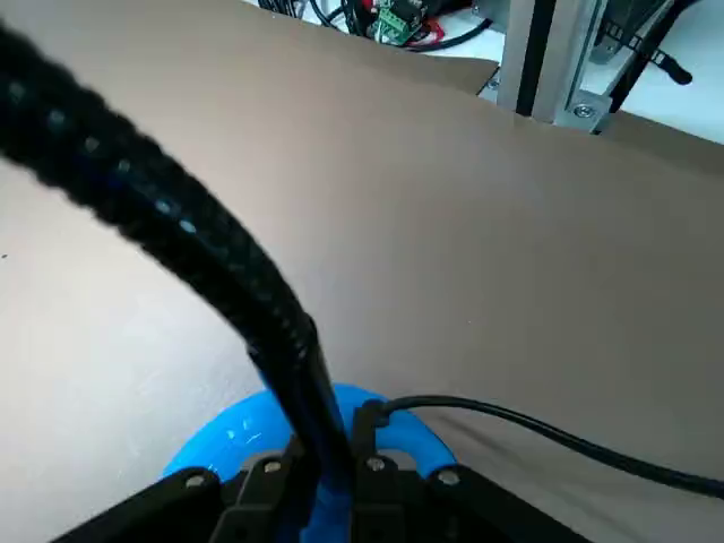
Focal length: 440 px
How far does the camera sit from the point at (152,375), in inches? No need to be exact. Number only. 8
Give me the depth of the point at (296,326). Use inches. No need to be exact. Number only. 3
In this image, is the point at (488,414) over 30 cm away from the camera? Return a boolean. false
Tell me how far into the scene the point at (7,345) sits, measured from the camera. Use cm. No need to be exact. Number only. 22
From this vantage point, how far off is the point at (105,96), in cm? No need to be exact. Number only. 34
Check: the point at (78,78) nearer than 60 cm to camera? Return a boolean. true
